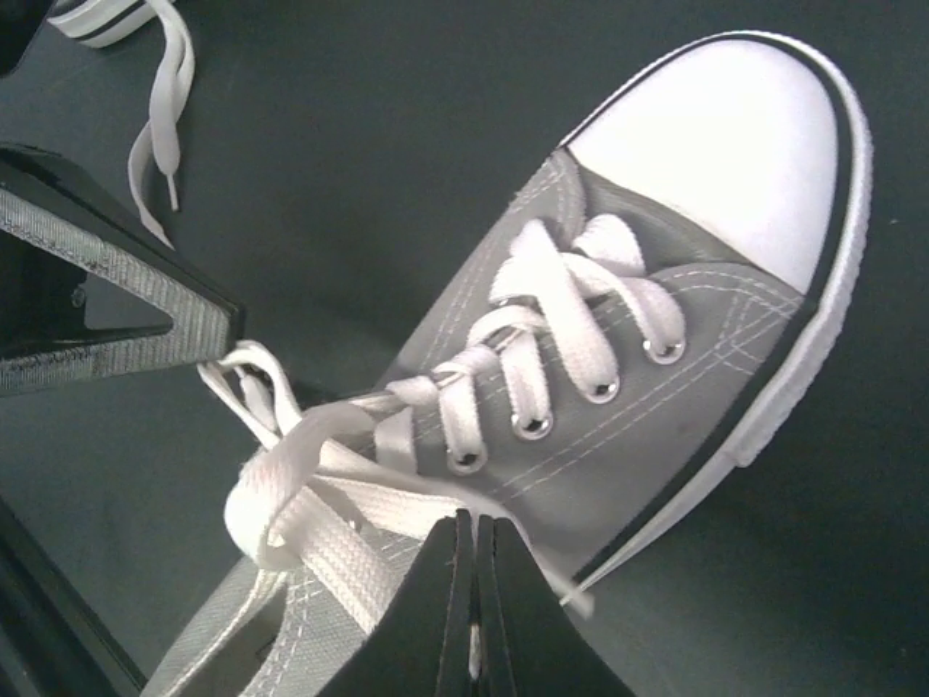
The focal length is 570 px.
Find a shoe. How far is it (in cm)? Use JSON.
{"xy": [633, 330], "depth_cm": 12.2}
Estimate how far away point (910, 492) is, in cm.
13.6
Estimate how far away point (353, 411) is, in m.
0.118
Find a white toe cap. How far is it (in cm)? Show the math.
Pixel: (723, 137)
Edges: (639, 83), (833, 195)
Span in pixels = √((833 − 639)² + (195 − 83)²) = 224 px
Real span ≈ 5.5 cm
Depth = focal length × real span ÷ span in pixels = 570 × 5.5 ÷ 224 = 14.0 cm
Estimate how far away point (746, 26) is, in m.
0.175
